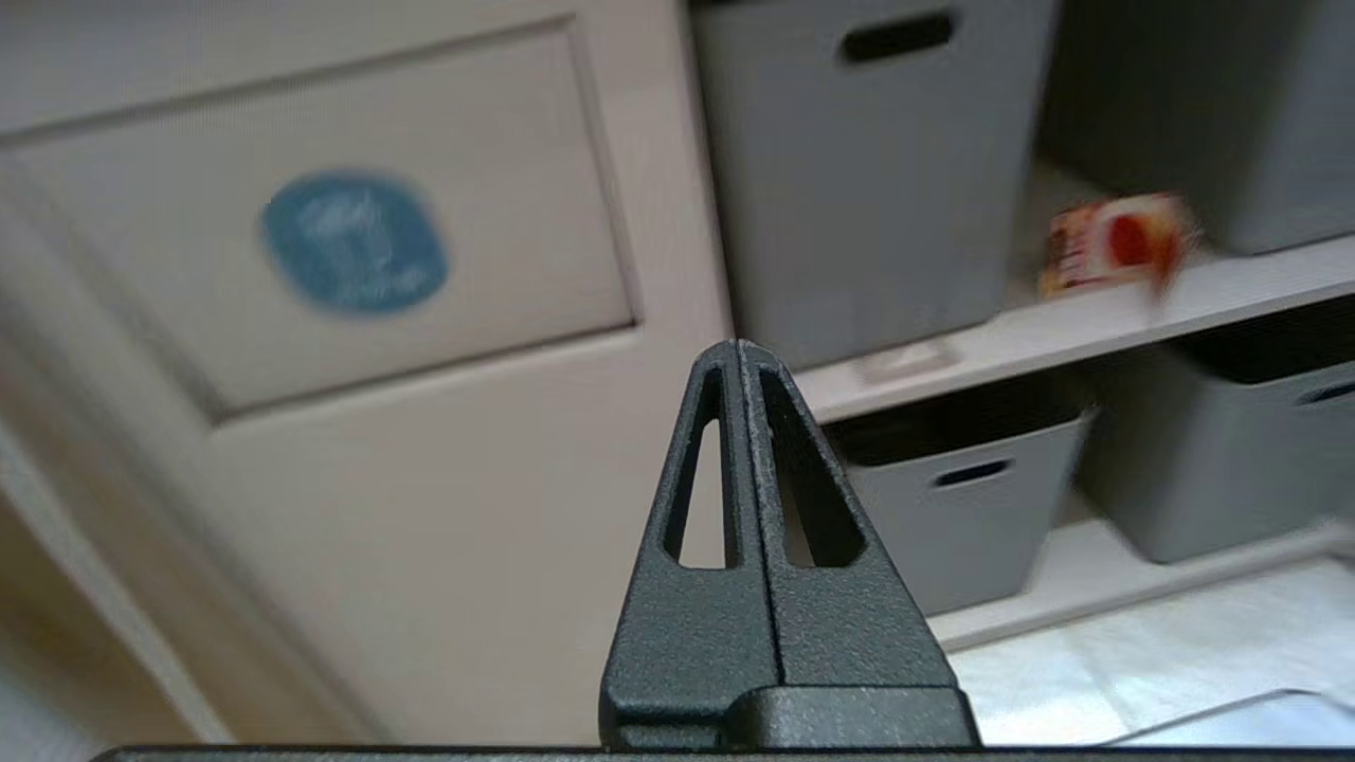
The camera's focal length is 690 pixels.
**Using a camera-centered coordinate system with x right, y down, z forward, where is the red-orange printed wrapper, in m?**
(0.401, -0.131, 0.614)

**Please provide the camera-relative position of the round blue sticker as an (x, y, z) triple in m, using the convention x right, y down, z forward.**
(-0.191, -0.089, 0.408)

